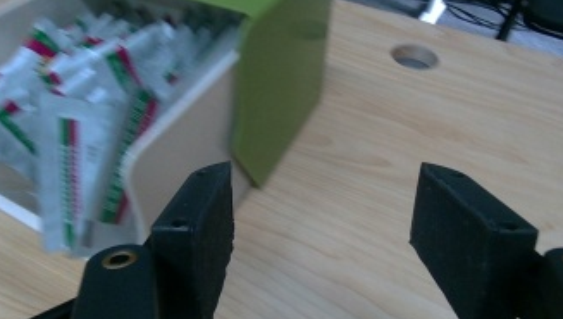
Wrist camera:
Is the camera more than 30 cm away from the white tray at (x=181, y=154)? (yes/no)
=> no
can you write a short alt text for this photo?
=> A dark gripper is open over a table beside an open box full of small packets.
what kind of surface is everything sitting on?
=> a light wood-look tabletop
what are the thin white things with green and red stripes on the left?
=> small sachets or stick packets
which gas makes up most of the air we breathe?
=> nitrogen
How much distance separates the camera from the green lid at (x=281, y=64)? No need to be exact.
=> Estimated at 23 cm.
